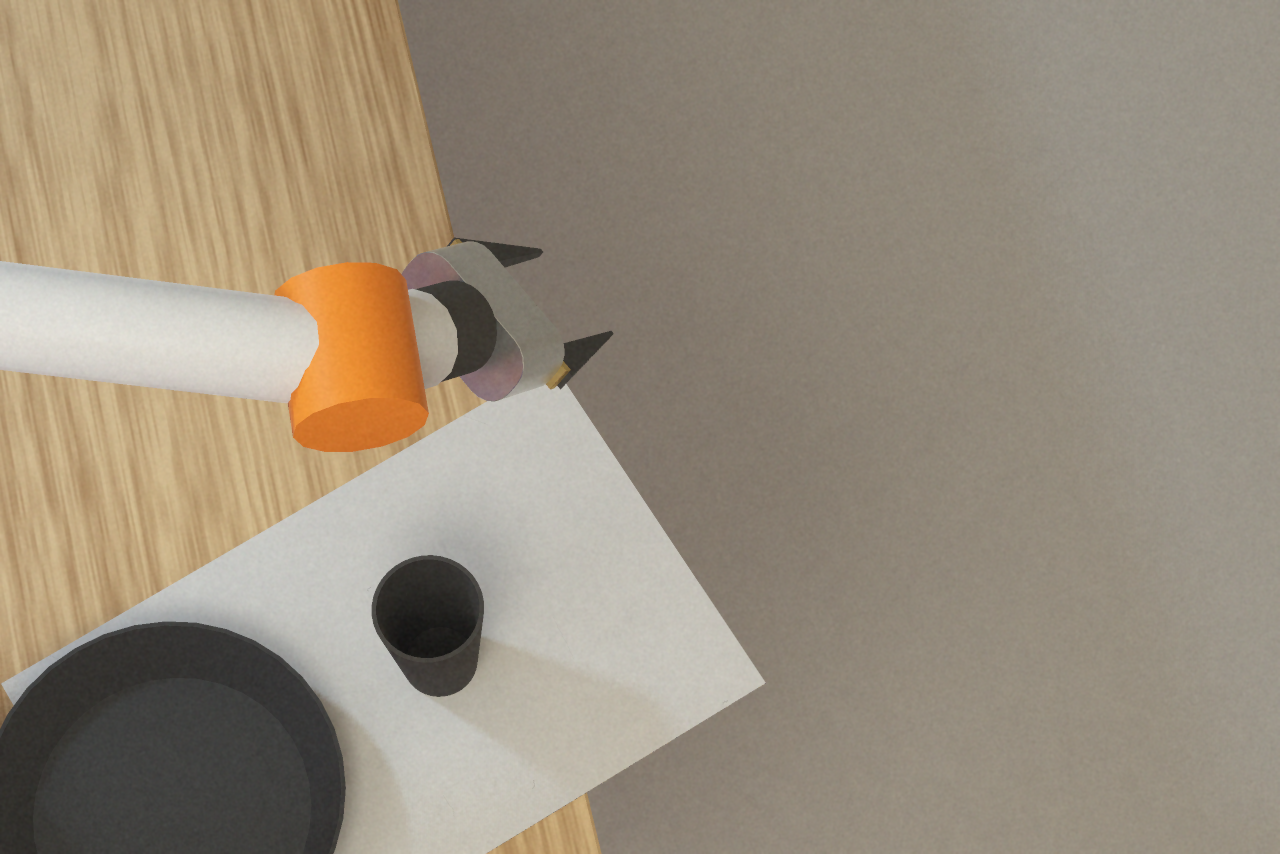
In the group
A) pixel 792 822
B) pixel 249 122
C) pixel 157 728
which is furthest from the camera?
pixel 792 822

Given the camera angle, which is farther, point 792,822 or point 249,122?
point 792,822

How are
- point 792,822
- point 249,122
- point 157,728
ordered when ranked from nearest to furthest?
point 157,728
point 249,122
point 792,822

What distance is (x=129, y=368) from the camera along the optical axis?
1.934 meters

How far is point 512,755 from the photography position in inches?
87.75

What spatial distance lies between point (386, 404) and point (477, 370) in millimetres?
147

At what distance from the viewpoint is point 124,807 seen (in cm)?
221.5

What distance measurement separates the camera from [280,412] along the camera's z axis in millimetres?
2322

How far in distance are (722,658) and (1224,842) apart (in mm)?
816

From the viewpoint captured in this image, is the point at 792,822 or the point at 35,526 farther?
the point at 792,822

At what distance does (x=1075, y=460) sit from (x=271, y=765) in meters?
1.048

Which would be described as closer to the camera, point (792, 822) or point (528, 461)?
point (528, 461)

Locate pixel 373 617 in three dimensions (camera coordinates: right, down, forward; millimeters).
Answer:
(-172, 123, 2145)

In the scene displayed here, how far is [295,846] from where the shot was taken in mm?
2204

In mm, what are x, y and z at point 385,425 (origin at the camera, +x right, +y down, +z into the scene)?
(-152, -1, 1982)

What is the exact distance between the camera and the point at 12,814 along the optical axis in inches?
86.47

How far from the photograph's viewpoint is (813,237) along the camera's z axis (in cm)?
311.1

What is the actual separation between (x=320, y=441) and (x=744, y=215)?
3.897 feet

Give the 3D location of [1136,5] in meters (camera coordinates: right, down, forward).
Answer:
(0.478, -0.406, 3.195)

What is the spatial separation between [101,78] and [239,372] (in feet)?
1.787

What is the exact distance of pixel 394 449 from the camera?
90.99 inches

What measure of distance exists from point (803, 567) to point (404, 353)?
108.0 cm

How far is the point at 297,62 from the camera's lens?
2.421 m
